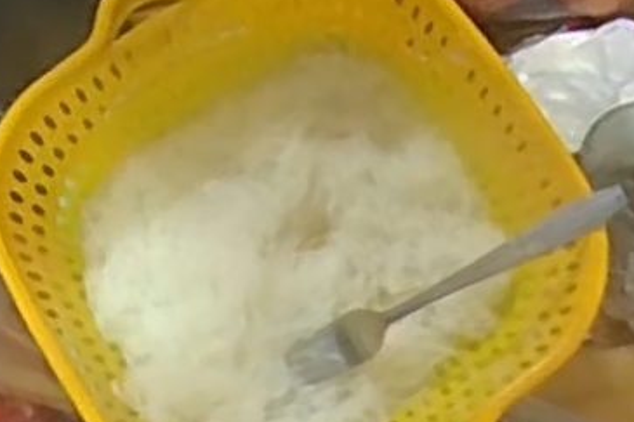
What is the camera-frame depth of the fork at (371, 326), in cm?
52.2
